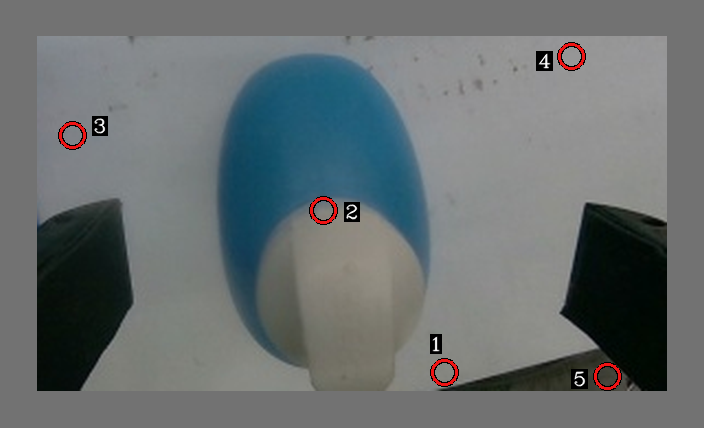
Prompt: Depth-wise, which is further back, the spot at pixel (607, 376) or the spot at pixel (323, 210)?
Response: the spot at pixel (607, 376)

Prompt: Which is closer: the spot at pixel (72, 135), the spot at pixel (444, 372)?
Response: the spot at pixel (72, 135)

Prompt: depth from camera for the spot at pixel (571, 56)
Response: approx. 28cm

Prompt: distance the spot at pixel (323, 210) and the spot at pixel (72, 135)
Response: approx. 22cm

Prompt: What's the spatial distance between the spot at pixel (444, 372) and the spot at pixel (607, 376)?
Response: approx. 21cm

